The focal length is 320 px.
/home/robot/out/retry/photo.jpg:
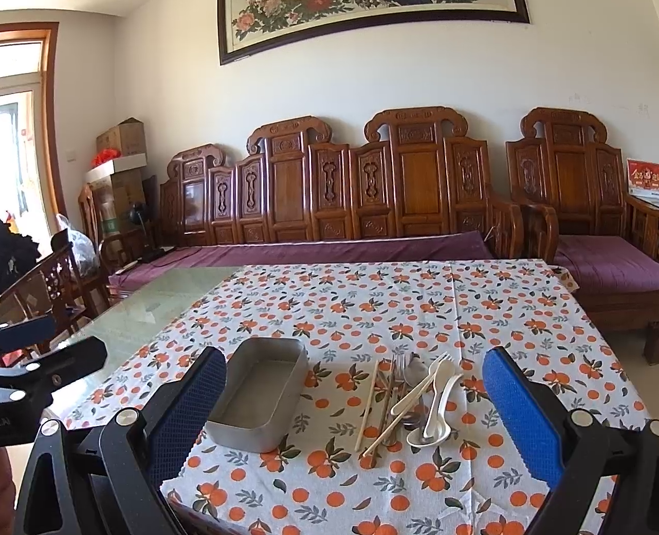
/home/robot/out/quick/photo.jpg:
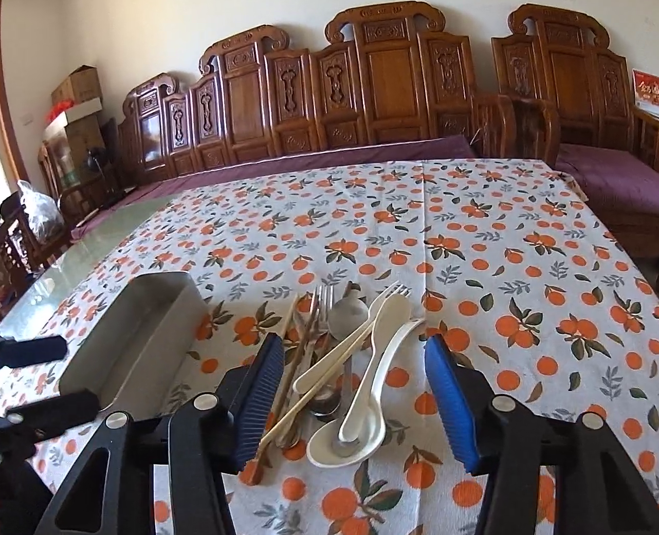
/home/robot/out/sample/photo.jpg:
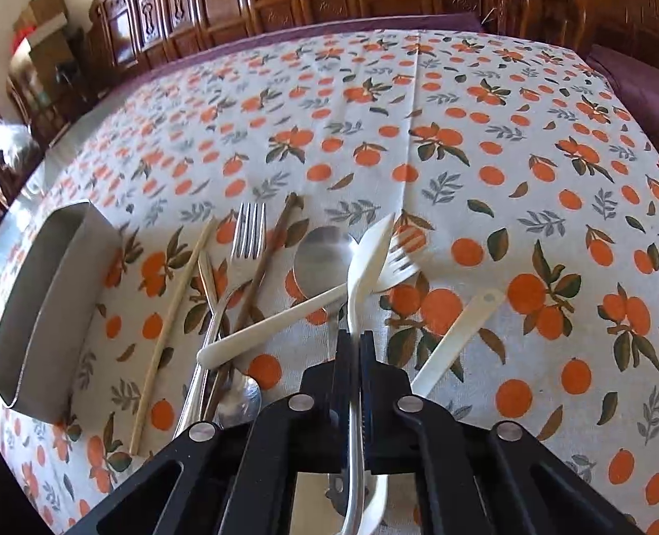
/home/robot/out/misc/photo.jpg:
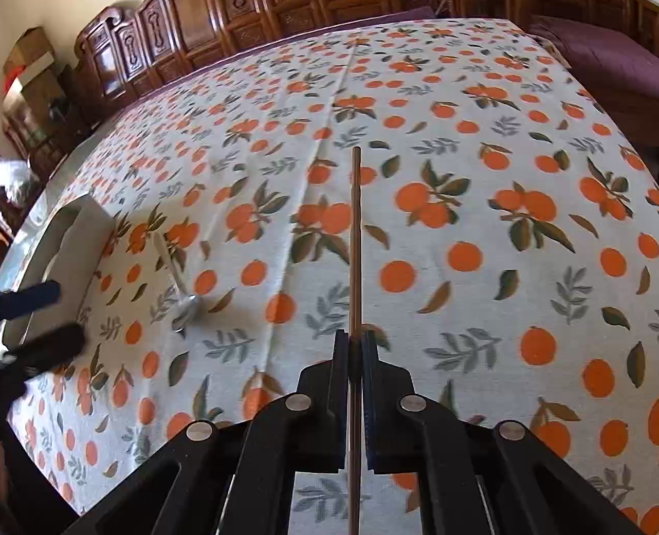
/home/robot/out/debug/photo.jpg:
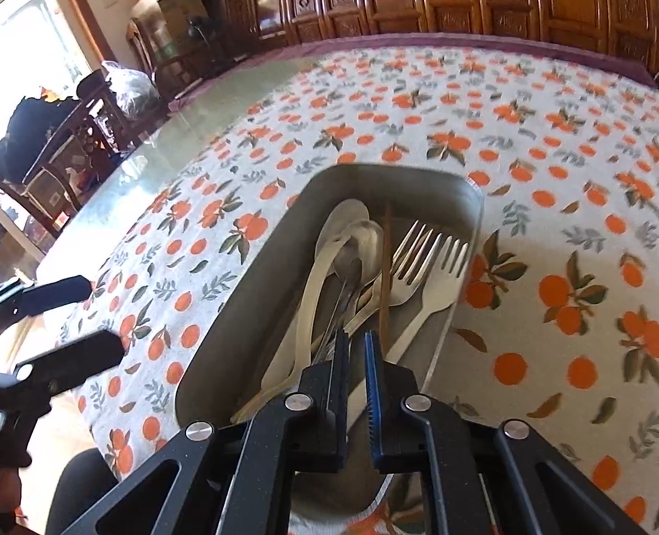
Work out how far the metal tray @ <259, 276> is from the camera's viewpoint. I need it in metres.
Somewhere near 0.198 metres.
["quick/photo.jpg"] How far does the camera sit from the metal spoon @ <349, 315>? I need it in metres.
About 0.326 metres from the camera.
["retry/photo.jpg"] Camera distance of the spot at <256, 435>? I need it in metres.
The depth is 0.357 metres.
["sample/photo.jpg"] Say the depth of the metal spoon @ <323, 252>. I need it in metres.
I'd estimate 0.195 metres.
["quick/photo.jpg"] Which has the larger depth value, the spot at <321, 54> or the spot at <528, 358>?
The spot at <321, 54>, I'd say.
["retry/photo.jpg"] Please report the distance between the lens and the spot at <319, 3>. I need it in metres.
Somewhere near 1.317 metres.
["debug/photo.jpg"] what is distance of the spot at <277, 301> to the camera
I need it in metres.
I'd say 0.218 metres.
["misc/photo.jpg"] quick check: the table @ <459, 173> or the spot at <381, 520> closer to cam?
Pretty sure it's the spot at <381, 520>.
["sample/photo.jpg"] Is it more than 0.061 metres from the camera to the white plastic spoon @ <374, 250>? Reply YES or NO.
YES.
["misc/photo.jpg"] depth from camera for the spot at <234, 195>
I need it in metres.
It's about 0.270 metres away.
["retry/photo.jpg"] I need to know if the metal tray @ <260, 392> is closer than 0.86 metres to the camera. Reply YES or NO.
YES.
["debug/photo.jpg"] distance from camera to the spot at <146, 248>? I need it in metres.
Roughly 0.350 metres.
